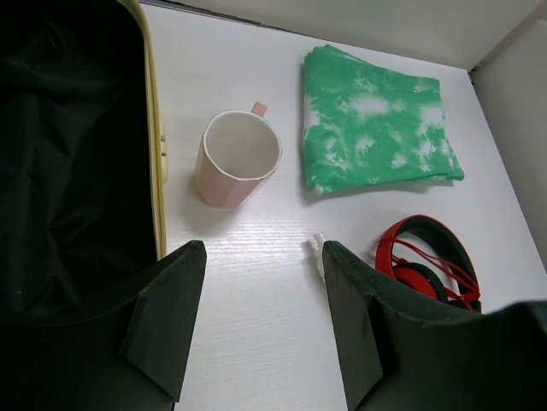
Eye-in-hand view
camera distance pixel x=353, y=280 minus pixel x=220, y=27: -43.5cm
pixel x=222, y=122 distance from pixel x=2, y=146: 22.8cm
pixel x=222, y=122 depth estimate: 35.1cm
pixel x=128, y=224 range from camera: 36.9cm
